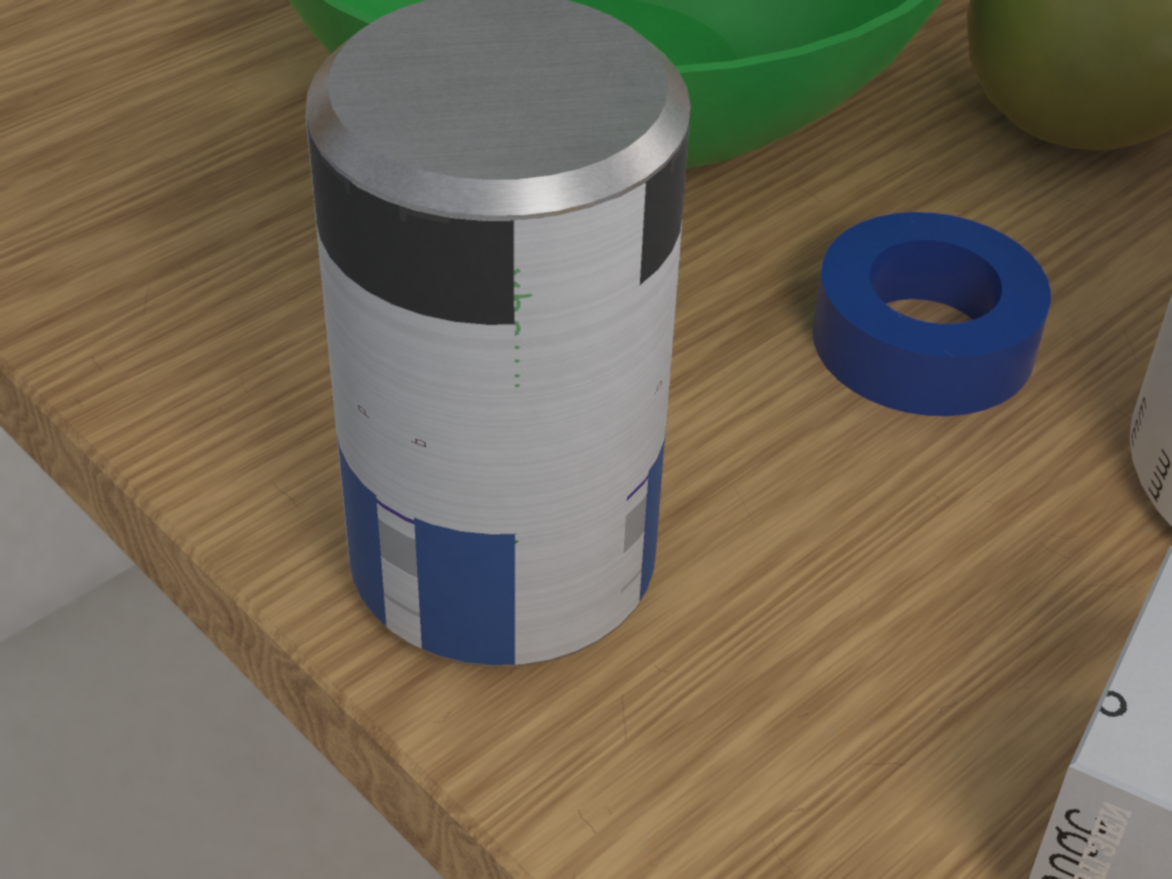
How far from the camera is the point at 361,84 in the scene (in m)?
0.306

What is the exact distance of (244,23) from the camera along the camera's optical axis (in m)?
0.547

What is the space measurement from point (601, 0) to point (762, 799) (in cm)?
29.1

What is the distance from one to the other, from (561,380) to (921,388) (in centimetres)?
13.8

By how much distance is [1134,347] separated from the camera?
0.450 meters

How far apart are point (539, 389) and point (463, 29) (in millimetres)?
65

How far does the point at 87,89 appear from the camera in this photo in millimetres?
520

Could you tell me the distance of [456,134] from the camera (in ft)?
0.971

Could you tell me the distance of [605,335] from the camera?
313 mm

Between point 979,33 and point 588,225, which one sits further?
point 979,33

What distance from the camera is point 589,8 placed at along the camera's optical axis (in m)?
0.326

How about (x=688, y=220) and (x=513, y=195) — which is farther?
(x=688, y=220)

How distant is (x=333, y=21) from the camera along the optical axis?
1.441 feet

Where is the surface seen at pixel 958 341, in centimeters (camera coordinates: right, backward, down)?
(8.7, -42.0, -2.3)

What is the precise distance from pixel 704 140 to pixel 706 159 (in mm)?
19

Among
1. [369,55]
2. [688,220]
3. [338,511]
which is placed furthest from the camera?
[688,220]

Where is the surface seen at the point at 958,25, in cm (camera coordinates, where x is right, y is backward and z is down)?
(11.5, -55.7, -12.8)
